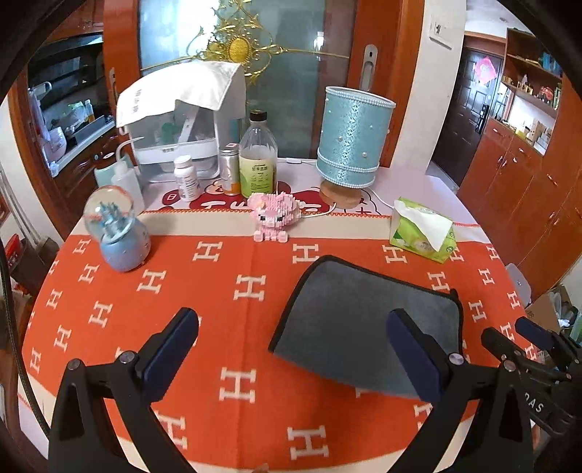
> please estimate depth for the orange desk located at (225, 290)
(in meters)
0.329 m.
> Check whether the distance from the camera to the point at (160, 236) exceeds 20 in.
No.
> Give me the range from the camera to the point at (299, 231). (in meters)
0.425 m.
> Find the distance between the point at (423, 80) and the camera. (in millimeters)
431 mm.
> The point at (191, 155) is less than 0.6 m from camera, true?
Yes.
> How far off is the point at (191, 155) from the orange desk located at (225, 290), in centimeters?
33.4 cm.
